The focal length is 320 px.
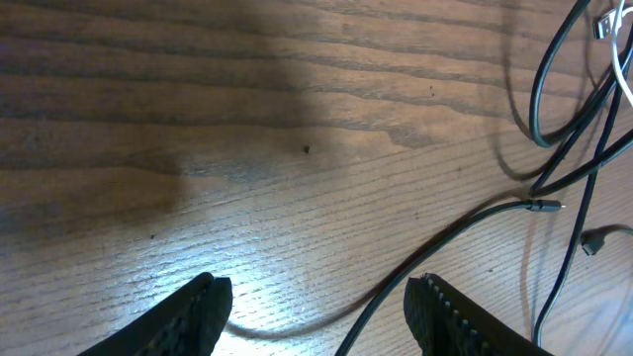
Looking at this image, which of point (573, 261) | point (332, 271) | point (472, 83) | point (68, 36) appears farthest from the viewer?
point (573, 261)

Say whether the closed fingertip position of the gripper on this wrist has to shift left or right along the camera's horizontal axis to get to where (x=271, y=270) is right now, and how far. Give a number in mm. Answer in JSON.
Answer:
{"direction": "left", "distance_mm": 20}

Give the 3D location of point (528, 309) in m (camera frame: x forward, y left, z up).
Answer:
(0.237, -0.156, -0.097)

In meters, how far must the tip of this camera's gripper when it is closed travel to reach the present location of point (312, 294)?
0.06

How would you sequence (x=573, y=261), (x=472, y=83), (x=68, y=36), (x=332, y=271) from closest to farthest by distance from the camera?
(x=68, y=36)
(x=332, y=271)
(x=472, y=83)
(x=573, y=261)

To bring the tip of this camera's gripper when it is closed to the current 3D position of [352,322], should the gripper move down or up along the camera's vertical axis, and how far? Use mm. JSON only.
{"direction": "down", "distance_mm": 40}

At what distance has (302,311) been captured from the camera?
0.489ft

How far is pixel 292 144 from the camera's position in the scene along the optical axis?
0.14 meters

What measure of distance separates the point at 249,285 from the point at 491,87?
0.17 metres

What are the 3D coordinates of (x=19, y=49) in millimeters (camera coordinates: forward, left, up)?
(94, 88, 38)

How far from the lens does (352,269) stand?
15.9 cm

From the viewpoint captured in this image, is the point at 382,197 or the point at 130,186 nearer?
the point at 130,186

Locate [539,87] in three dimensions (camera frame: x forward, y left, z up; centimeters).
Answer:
(20.3, -14.1, 5.8)

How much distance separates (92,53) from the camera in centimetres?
10.1

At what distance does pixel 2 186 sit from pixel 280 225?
0.09m

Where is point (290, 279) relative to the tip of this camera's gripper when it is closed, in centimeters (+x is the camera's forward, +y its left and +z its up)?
(4.9, 1.2, -1.2)

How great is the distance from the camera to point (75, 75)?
0.328ft

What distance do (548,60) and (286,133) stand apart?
185 millimetres

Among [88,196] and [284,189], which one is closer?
[88,196]

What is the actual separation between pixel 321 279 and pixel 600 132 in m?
0.26

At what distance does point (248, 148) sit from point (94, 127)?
0.05 m

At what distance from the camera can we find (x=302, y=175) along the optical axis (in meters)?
0.14

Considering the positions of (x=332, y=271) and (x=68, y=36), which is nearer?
(x=68, y=36)

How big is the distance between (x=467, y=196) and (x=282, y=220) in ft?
0.38

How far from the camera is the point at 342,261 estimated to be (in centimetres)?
15.5

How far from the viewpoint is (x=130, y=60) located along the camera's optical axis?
10.6 cm

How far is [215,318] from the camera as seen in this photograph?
0.310 feet
